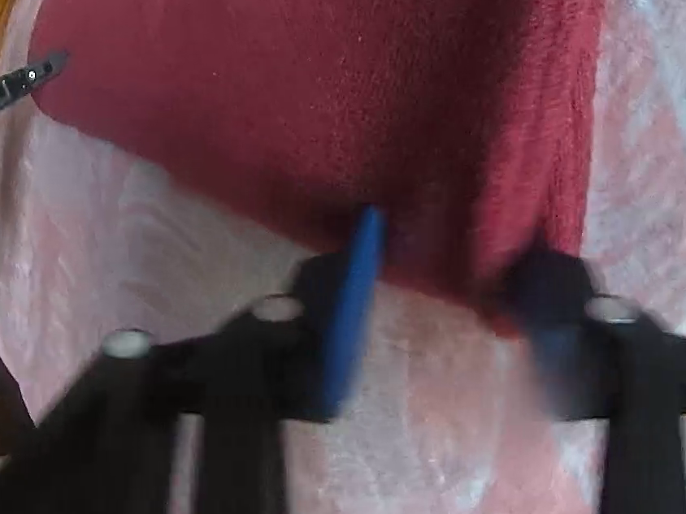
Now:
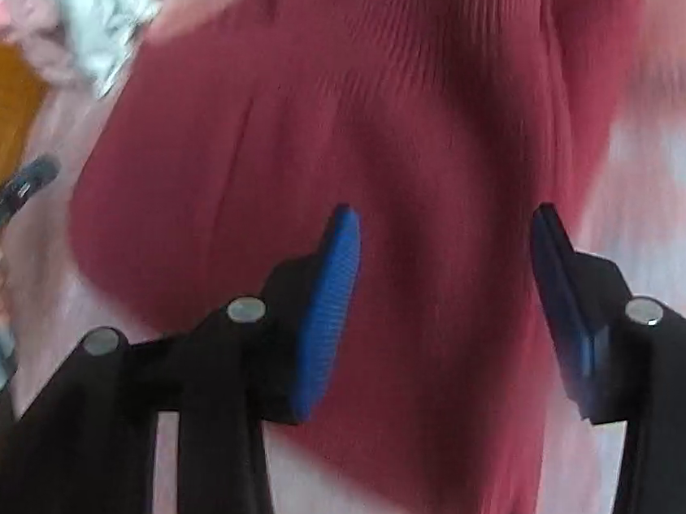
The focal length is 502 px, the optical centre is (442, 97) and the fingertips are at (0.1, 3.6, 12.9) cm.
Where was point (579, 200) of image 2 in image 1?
out of view
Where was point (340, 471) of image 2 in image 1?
[317, 233]
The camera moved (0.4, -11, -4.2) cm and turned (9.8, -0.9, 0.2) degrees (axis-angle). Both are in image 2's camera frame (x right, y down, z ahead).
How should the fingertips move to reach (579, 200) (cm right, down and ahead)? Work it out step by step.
In image 1: out of view, so can't triangulate
Estimated depth ≈ 20.3 cm
Right of the camera ≈ 5.8 cm
Down from the camera ≈ 4.3 cm
Offset = (right, down, depth) - fingertips = (5.8, 4.3, 20.3) - (0.1, 3.6, 12.9) = (5.7, 0.7, 7.4) cm
Between the fingers? no
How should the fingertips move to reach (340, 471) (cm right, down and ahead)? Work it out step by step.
In image 1: (317, 233)
Lens distortion: too large to triangulate
Estimated depth ≈ 19.7 cm
Right of the camera ≈ -5.1 cm
Down from the camera ≈ 18.9 cm
Offset = (right, down, depth) - fingertips = (-5.1, 18.9, 19.7) - (0.1, 3.6, 12.9) = (-5.2, 15.3, 6.8) cm
Between the fingers? no
